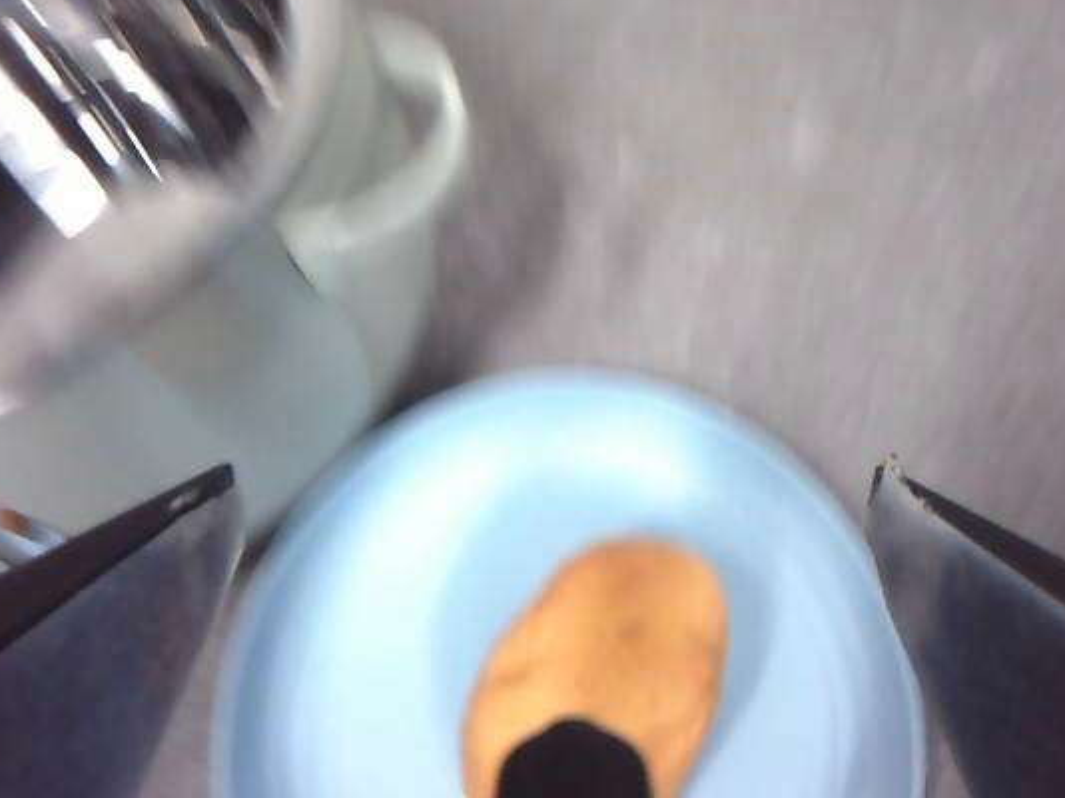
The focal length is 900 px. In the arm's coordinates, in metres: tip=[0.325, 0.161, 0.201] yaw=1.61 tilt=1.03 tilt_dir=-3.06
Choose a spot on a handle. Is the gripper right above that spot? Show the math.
Handle: pixel (332, 234)
Spot straight below the gripper: (584, 703)
Gap right in the picture ≈ -0.063 m
Gap up in the picture ≈ 0.101 m
Picture right, in the arm's axes = (cos(yaw), sin(yaw)) = (cos(1.61), sin(1.61)) = (-0.039, 0.999)
Picture up, in the arm's axes = (-sin(yaw), cos(yaw)) = (-0.999, -0.039)
Move = gap right × picture right + gap up × picture up = -0.063 × (-0.039, 0.999) + 0.101 × (-0.999, -0.039) = (-0.098, -0.067) m
Goal = tip + move = (0.325, 0.161) + (-0.098, -0.067) = (0.227, 0.094) m
Distance to move = √((-0.098)² + (-0.067)²) = 0.119 m
Lined up (within 0.02 m)? 0.119 ≥ 0.02, so no
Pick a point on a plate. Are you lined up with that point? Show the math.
Plate: pixel (429, 539)
Spot straight below the gripper: (584, 703)
Gap right in the picture ≈ -0.054 m
Gap up in the picture ≈ 0.066 m
Picture right, in the arm's axes = (cos(yaw), sin(yaw)) = (cos(1.61), sin(1.61)) = (-0.039, 0.999)
Picture up, in the arm's axes = (-sin(yaw), cos(yaw)) = (-0.999, -0.039)
Move = gap right × picture right + gap up × picture up = -0.054 × (-0.039, 0.999) + 0.066 × (-0.999, -0.039) = (-0.064, -0.057) m
Goal = tip + move = (0.325, 0.161) + (-0.064, -0.057) = (0.261, 0.104) m
Distance to move = √((-0.064)² + (-0.057)²) = 0.086 m
Lined up (within 0.02 m)? 0.086 ≥ 0.02, so no
